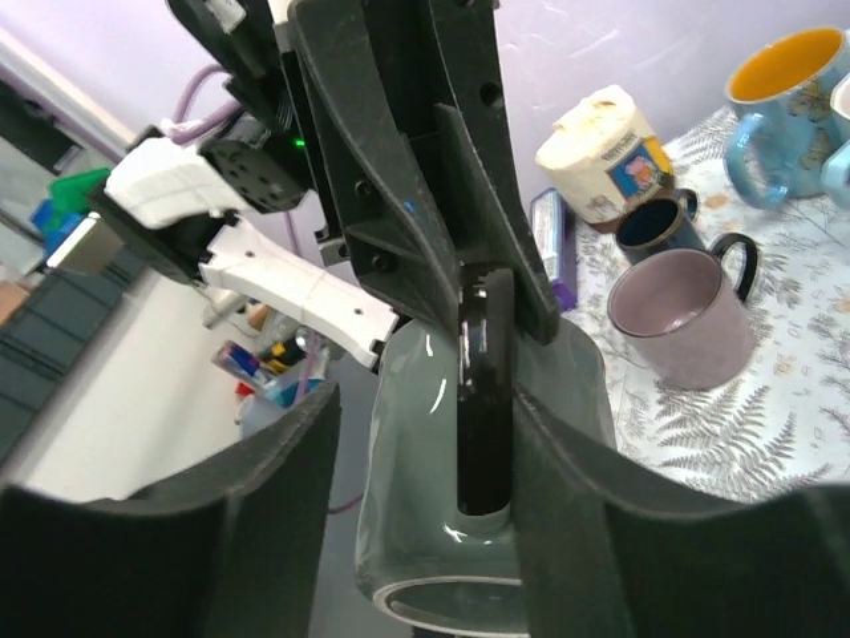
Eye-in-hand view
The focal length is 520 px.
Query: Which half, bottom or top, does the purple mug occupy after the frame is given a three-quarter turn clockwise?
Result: top
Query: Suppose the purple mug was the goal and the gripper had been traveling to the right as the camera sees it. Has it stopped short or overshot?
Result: stopped short
